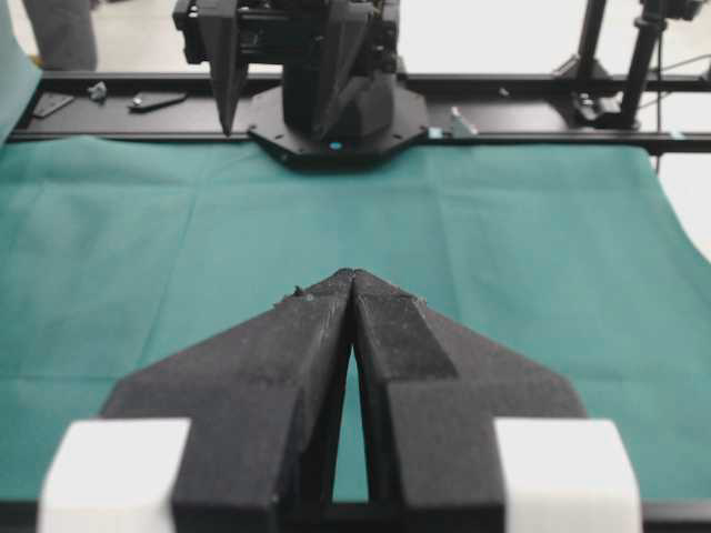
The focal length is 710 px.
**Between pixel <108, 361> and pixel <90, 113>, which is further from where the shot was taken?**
pixel <90, 113>

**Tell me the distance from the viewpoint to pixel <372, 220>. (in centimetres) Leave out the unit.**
61.3

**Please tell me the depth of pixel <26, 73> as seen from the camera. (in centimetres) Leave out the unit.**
76.6

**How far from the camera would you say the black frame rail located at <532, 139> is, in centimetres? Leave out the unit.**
72.8

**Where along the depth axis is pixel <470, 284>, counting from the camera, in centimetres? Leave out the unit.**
54.7

